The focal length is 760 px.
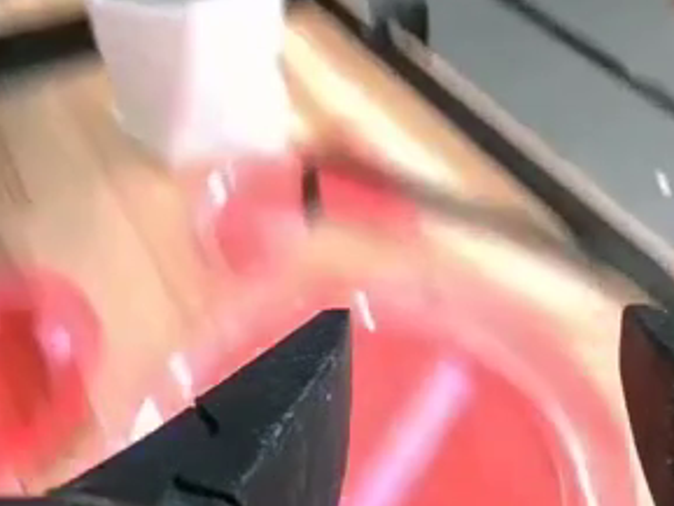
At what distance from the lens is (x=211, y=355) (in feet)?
1.527

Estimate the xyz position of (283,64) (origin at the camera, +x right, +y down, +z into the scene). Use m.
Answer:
(-0.047, -0.173, 0.694)

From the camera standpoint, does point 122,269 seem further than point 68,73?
No

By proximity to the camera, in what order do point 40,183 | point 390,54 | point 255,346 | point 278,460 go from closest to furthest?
point 278,460, point 255,346, point 40,183, point 390,54

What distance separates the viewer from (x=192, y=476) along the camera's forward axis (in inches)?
2.49

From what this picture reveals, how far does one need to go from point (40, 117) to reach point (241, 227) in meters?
0.221

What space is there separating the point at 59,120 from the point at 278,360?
606mm

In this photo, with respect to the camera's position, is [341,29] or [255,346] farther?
[341,29]

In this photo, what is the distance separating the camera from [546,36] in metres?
2.438

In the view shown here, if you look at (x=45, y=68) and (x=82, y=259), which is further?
(x=45, y=68)

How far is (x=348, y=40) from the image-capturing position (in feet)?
2.374

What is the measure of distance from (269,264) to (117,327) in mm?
102

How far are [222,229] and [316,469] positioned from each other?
0.466 metres

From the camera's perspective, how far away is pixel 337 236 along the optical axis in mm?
533

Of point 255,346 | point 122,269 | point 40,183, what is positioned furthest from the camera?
point 40,183

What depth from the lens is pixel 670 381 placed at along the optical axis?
85 millimetres

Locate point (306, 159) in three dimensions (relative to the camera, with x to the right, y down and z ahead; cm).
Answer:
(-2.2, -7.3, 59.4)

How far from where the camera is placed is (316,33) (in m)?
0.732

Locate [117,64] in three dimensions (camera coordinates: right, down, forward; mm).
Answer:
(-152, -133, 544)

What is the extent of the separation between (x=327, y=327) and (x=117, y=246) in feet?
1.511

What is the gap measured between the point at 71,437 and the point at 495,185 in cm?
33.0

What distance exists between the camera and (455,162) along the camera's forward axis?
58.8 centimetres

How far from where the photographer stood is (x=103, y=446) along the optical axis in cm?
42.5
